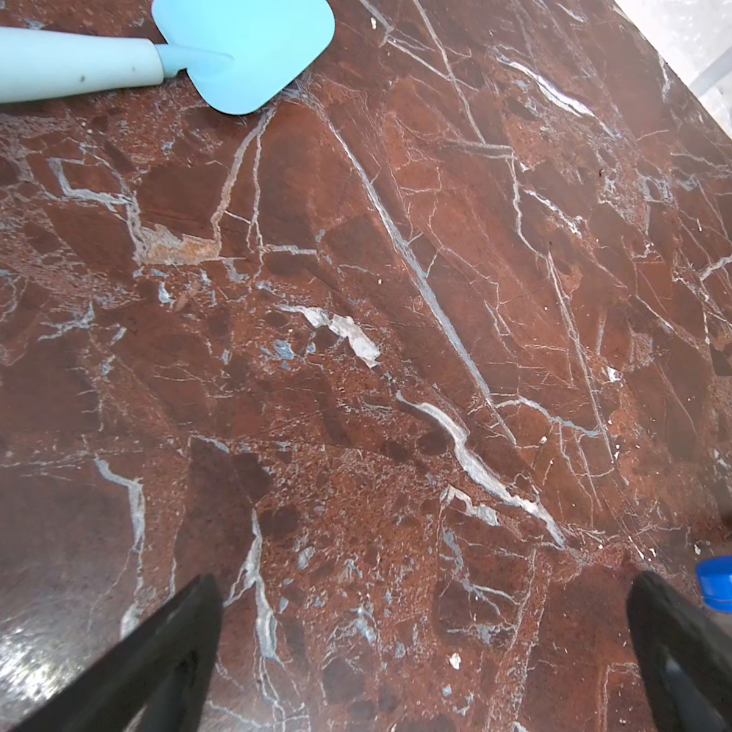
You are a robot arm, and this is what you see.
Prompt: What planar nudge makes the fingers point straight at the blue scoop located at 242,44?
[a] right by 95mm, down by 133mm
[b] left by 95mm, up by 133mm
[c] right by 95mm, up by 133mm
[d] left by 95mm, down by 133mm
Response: [b] left by 95mm, up by 133mm

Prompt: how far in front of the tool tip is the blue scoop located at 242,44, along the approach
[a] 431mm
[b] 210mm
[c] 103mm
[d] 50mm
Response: [b] 210mm

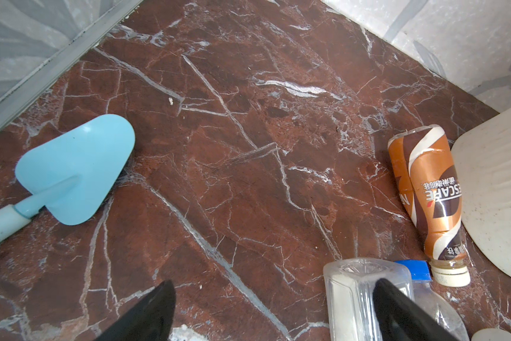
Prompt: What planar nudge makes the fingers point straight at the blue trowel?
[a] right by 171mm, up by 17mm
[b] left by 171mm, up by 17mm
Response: [b] left by 171mm, up by 17mm

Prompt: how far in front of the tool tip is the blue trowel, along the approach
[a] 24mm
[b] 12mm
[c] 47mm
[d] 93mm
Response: [d] 93mm

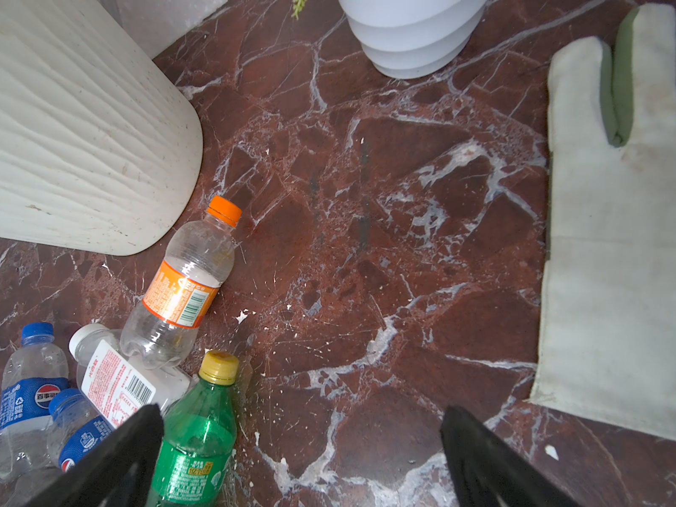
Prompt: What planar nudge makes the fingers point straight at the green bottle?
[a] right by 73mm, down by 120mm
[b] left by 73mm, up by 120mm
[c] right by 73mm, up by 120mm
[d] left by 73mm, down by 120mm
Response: [d] left by 73mm, down by 120mm

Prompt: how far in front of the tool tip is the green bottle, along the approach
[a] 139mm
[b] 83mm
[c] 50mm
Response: [b] 83mm

